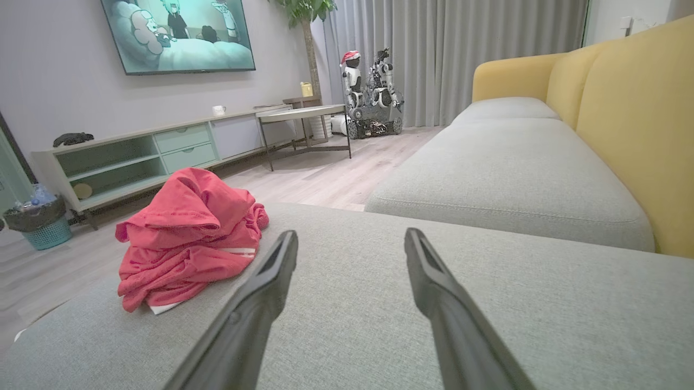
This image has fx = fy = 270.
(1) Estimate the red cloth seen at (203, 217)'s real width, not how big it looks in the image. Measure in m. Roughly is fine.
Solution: 0.12 m
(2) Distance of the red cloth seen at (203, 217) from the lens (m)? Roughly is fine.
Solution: 0.28 m
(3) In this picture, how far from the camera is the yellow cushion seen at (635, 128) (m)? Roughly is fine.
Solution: 0.59 m
